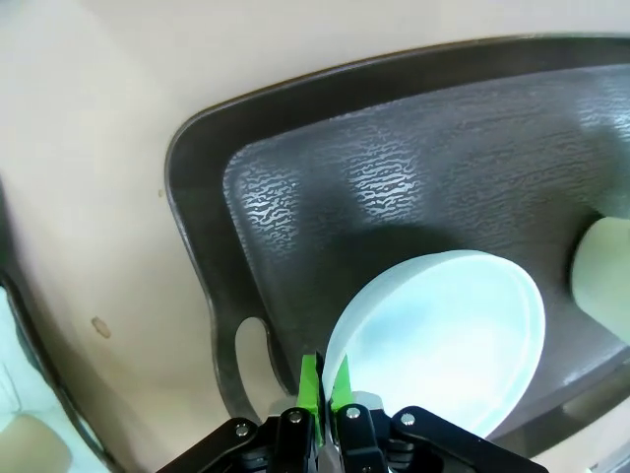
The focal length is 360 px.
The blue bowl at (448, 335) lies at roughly 16.9 cm from the camera.
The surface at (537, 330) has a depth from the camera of 16.3 cm.
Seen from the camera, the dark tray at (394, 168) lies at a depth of 17.2 cm.
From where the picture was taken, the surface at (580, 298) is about 18.9 cm away.
